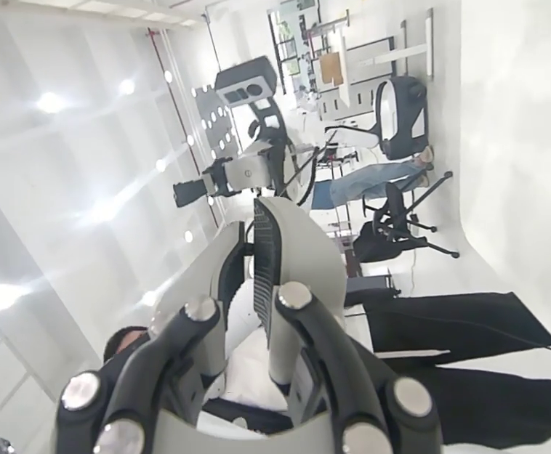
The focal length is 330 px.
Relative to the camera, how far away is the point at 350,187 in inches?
126.52

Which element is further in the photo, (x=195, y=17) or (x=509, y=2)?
(x=195, y=17)

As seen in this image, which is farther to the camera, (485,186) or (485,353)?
(485,353)

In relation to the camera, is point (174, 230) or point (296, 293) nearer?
point (296, 293)

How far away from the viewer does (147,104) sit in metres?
5.988

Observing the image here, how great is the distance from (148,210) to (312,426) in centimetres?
596.5

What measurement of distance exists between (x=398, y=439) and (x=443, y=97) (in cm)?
285.3

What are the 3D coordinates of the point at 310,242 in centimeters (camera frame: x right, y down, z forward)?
(1.0, 0.5, 10.7)

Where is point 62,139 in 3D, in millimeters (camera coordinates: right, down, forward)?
(-3248, -1332, 4584)

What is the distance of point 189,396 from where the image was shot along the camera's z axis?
0.080m

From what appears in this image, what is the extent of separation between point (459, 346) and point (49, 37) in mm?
6386

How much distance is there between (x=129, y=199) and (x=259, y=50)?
3823mm

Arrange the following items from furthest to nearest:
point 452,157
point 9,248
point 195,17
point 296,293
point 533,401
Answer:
1. point 195,17
2. point 9,248
3. point 452,157
4. point 533,401
5. point 296,293

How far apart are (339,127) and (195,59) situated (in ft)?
16.317

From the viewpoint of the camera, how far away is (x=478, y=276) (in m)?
2.413

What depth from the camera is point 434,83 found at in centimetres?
257.0

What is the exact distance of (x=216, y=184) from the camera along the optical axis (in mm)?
378

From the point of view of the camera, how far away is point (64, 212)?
176.53 inches

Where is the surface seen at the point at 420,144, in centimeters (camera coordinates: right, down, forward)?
(121.9, -70.9, 286.7)

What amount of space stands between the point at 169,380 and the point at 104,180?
5.769m

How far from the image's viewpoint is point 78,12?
5035 millimetres

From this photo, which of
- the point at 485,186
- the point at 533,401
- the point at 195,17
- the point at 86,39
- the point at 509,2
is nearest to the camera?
the point at 509,2

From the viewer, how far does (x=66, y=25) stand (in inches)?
192.55
